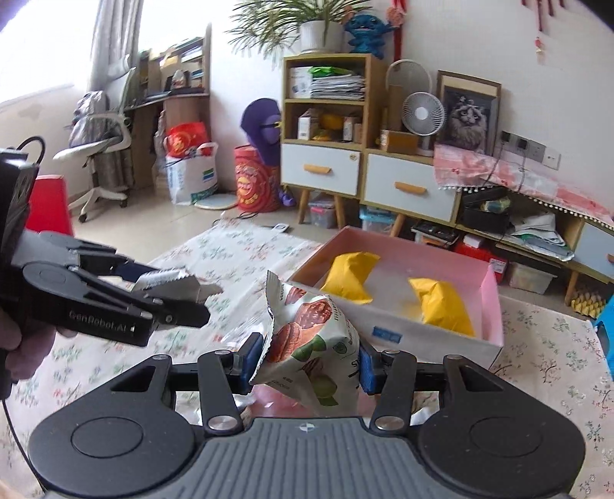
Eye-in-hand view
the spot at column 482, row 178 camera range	84cm
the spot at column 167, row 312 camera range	16cm
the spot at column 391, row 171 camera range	101cm
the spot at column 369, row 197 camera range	111cm
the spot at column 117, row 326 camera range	12cm
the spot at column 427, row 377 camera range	8cm
